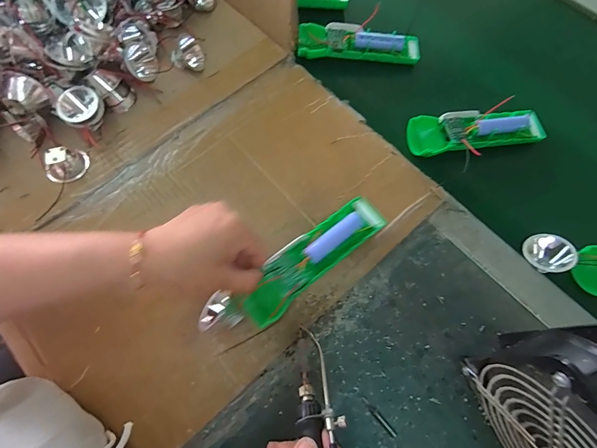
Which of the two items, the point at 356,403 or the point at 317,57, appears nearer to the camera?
the point at 356,403

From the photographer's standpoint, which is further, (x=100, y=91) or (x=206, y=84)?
(x=206, y=84)

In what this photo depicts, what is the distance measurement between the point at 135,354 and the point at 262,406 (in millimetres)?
129

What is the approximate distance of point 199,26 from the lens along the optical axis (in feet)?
1.472

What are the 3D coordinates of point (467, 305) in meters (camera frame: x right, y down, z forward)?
(0.168, 0.081, 0.339)

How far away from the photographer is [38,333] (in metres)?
0.313

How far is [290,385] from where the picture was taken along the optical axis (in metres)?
0.319

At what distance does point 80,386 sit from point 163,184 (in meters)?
0.211

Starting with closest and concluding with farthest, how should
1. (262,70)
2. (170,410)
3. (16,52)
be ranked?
(170,410)
(16,52)
(262,70)

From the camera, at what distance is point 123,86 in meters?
0.388

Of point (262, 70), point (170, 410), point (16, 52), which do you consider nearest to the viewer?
point (170, 410)

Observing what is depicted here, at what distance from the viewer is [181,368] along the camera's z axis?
318mm

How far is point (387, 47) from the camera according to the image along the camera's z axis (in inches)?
17.30

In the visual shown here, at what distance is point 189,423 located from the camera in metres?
0.302

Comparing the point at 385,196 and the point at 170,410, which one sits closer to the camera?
the point at 170,410

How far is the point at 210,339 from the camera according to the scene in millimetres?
327

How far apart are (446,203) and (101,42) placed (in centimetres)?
41.3

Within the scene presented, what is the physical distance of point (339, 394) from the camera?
0.315 metres

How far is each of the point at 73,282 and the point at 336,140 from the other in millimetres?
296

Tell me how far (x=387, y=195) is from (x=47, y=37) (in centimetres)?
42.0

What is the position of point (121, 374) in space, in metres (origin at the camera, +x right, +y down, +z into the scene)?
(-0.164, 0.139, 0.316)

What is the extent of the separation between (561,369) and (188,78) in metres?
0.452

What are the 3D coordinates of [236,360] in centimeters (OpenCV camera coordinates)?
(-5.9, 12.9, 32.1)
